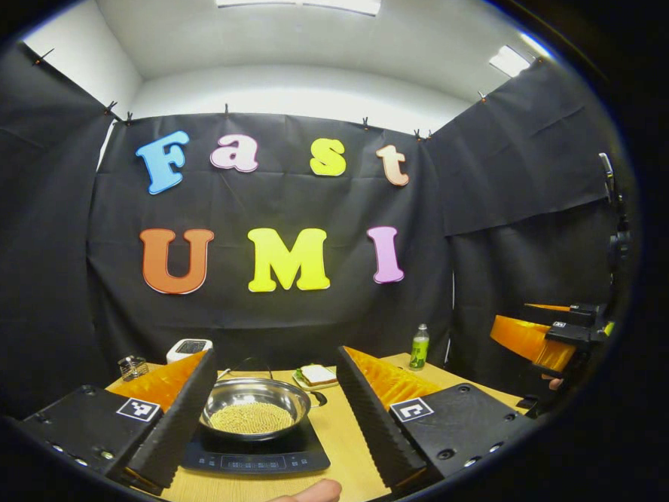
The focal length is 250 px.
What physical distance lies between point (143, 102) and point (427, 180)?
226.3cm

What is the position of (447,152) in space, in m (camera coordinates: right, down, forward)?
(0.716, -0.650, 1.240)

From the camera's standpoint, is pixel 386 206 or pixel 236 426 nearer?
pixel 236 426

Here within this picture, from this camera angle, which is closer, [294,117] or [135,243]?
[135,243]

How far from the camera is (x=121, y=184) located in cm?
71.0

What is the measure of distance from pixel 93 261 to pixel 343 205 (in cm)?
117.4

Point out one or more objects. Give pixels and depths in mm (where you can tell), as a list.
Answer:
- sandwich [317,376]: 697 mm
- white toaster [188,349]: 559 mm
- green bottle [419,347]: 743 mm
- pot [255,408]: 431 mm
- induction cooktop [255,451]

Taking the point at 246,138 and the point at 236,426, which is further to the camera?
the point at 246,138

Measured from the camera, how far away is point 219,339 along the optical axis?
2.621ft

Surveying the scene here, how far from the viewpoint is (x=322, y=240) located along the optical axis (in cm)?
105.7

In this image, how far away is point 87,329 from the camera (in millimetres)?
491

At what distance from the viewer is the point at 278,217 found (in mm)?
1003

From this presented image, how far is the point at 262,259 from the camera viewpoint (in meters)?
0.95

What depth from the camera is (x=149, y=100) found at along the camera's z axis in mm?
1157

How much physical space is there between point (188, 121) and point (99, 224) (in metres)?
0.74

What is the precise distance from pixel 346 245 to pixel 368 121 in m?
1.00

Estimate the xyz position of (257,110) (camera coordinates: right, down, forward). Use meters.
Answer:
(-0.407, -0.948, 1.144)

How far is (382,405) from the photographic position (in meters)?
0.08
